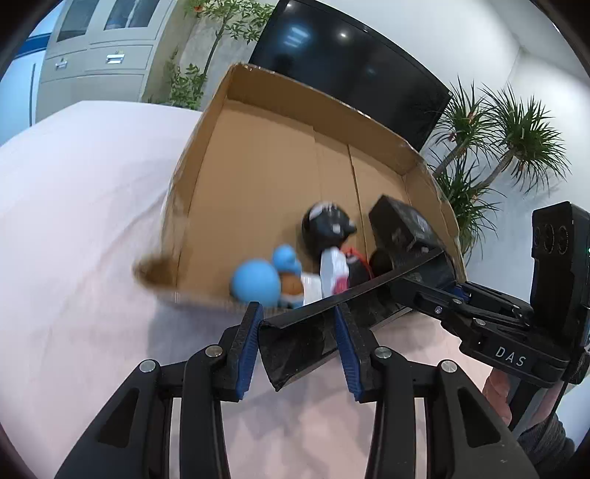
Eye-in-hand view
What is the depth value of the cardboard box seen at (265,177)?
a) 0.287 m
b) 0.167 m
a) 0.287 m
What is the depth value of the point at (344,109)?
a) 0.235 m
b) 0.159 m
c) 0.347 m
c) 0.347 m
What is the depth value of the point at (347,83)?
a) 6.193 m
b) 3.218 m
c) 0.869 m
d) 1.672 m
c) 0.869 m
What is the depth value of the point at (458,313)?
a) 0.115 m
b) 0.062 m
a) 0.115 m
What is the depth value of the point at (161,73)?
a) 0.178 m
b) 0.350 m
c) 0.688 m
c) 0.688 m
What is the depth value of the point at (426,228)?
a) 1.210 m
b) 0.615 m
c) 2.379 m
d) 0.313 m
d) 0.313 m
